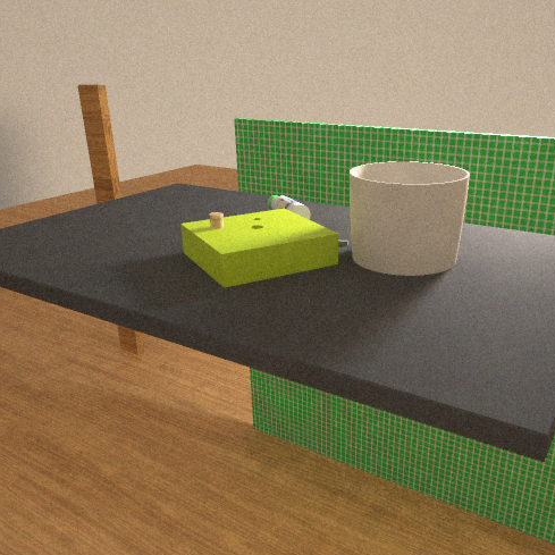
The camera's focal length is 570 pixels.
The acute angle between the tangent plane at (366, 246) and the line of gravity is 4 degrees.
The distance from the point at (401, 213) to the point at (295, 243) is 0.162 m.
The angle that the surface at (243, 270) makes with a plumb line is 0 degrees.
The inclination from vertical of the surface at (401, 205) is 2 degrees.
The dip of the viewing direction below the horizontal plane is 21 degrees.
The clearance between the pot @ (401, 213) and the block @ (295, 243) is 0.025 m.
